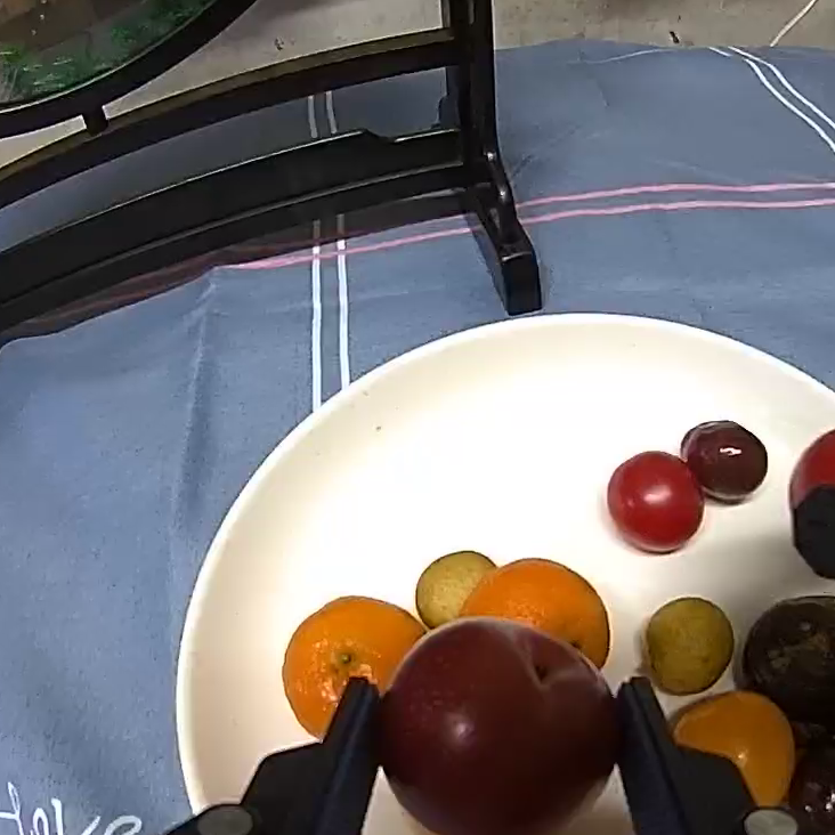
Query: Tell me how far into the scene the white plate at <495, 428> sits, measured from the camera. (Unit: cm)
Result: 26
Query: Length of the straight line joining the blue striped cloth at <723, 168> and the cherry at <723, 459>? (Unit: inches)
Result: 8
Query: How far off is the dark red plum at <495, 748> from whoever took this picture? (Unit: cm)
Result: 10
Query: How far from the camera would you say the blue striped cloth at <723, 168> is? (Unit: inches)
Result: 13
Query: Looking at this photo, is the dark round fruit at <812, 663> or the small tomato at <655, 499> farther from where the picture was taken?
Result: small tomato
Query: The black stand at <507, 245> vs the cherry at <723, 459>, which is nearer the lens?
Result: cherry
